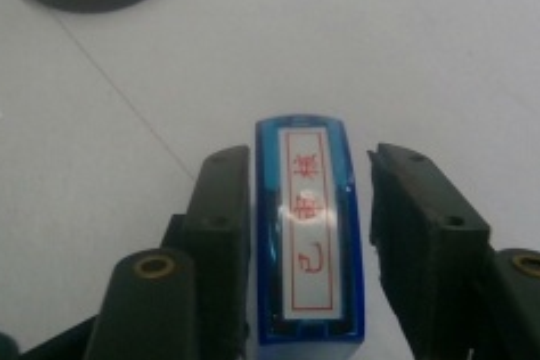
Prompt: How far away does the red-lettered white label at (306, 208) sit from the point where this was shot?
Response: Its depth is about 0.084 m.

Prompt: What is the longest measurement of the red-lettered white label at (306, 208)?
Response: I make the red-lettered white label at (306, 208) about 0.032 m.

